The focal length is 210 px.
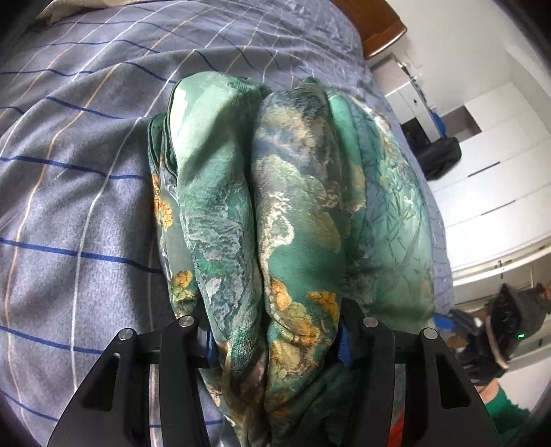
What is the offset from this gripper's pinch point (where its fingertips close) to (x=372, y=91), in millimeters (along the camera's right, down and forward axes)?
(443, -647, 607)

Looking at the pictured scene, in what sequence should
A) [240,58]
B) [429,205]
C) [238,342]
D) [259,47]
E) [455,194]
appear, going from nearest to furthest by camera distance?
[238,342]
[240,58]
[259,47]
[429,205]
[455,194]

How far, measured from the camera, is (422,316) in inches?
4.15

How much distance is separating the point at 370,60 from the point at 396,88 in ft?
1.500

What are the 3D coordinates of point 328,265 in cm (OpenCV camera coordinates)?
(2.0, 1.4, 7.5)

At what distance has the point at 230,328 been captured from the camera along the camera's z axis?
2.87 inches

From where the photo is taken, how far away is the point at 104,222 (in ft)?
0.304

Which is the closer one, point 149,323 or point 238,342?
point 238,342

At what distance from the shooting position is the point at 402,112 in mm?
1398

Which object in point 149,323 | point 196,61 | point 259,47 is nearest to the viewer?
point 149,323

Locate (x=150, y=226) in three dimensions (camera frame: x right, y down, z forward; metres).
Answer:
(-0.071, 0.000, 0.109)

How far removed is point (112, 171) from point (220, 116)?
0.272 feet

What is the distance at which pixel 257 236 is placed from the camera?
8.2 centimetres

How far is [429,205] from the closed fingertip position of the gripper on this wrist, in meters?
0.738

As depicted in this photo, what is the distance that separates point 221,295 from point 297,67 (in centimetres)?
40.1

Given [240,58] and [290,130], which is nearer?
[290,130]

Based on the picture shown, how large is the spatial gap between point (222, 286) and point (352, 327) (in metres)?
0.054

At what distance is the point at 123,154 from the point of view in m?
0.107

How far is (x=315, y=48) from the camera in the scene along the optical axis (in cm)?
48.4

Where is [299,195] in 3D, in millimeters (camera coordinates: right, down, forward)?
(10, -12, 77)

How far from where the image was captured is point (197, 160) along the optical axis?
0.078m

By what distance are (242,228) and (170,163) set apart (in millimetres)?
52

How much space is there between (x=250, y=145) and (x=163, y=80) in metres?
0.129

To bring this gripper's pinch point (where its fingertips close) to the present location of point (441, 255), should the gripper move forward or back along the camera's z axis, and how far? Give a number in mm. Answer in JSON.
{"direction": "forward", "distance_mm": 434}

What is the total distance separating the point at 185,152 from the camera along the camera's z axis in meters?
0.078

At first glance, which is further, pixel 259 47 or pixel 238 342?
pixel 259 47

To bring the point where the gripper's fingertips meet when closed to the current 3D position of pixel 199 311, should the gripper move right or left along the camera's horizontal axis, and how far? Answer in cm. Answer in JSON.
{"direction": "left", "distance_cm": 3.2}
